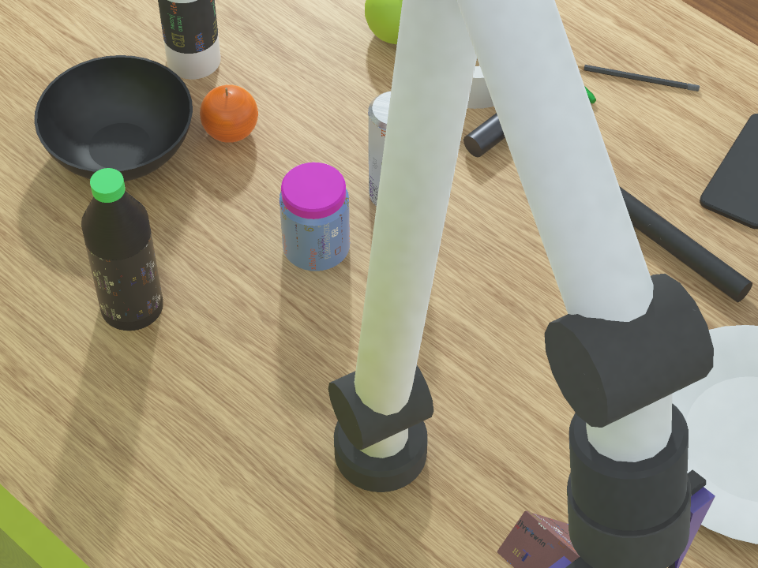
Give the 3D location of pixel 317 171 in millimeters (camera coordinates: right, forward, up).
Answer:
(-60, 1649, 110)

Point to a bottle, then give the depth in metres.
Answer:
[121,254], 1.558 metres

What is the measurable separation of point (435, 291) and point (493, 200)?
133mm

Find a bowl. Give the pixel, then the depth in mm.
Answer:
(114, 116), 1817 mm

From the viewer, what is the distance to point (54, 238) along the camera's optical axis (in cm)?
172.5

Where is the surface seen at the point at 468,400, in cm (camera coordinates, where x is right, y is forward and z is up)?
(8.5, 160.7, -11.1)

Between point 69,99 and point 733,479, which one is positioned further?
point 69,99

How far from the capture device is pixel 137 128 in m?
1.81

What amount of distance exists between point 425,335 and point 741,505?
343 millimetres

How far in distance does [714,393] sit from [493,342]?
0.22 metres

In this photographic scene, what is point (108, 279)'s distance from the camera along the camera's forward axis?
5.218ft

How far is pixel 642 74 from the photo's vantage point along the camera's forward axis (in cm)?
186.2

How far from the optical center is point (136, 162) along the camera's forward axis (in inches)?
70.11

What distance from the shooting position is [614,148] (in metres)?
1.80

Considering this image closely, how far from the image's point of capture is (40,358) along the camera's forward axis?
1.64m

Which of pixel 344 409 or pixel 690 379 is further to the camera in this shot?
pixel 344 409

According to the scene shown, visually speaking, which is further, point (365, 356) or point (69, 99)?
point (69, 99)

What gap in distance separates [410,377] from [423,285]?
16.7 cm

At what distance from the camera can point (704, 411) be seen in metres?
1.59
